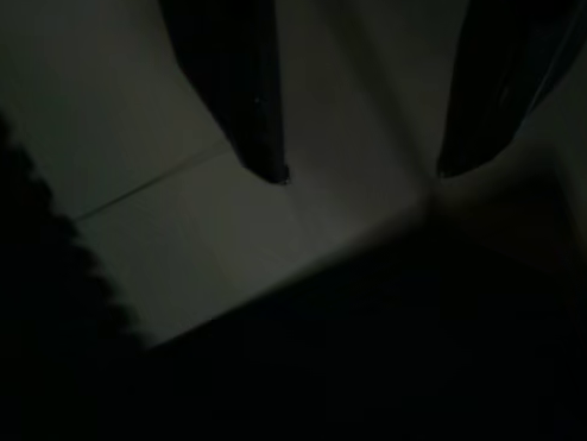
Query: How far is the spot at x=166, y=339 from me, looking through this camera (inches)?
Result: 34.5 in from the camera.
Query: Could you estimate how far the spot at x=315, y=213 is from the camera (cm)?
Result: The camera is 80.3 cm from the spot at x=315, y=213.
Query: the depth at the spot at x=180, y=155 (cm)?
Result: The depth is 80.3 cm.
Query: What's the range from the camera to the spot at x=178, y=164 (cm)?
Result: 80.2 cm, roughly.
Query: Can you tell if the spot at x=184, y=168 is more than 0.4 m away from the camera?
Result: yes
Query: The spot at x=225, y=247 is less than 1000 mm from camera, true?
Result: yes
